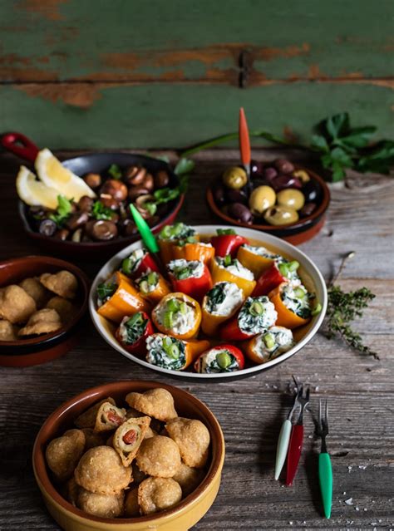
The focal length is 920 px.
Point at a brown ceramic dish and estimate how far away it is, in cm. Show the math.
Location: (288, 229)
Opposite edges: (218, 217), (325, 216)
Span in pixels = sqrt((325 - 218)**2 + (217 - 216)**2) = 107 px
True span ~ 12.2 cm
Distance = focal length * true span / span in pixels = 920 * 12.2 / 107 = 104.9 cm
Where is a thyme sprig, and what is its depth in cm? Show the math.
Location: (347, 312)
Opposite edges: (342, 258), (354, 349)
Span in pixels = sqrt((354 - 342)**2 + (349 - 258)**2) = 92 px
True span ~ 9.4 cm
Distance = focal length * true span / span in pixels = 920 * 9.4 / 92 = 94.0 cm
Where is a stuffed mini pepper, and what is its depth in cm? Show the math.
Location: (173, 351)
Opposite edges: (146, 351), (204, 350)
Span in pixels = sqrt((204 - 146)**2 + (351 - 350)**2) = 58 px
True span ~ 5.4 cm
Distance = focal length * true span / span in pixels = 920 * 5.4 / 58 = 85.7 cm
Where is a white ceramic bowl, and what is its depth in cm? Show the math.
Location: (210, 230)
Opposite edges: (92, 317), (325, 290)
Span in pixels = sqrt((325 - 92)**2 + (317 - 290)**2) = 235 px
True span ~ 23.9 cm
Distance = focal length * true span / span in pixels = 920 * 23.9 / 235 = 93.6 cm
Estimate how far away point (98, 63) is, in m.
1.188
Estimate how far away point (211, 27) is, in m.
1.151
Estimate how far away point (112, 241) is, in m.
1.020
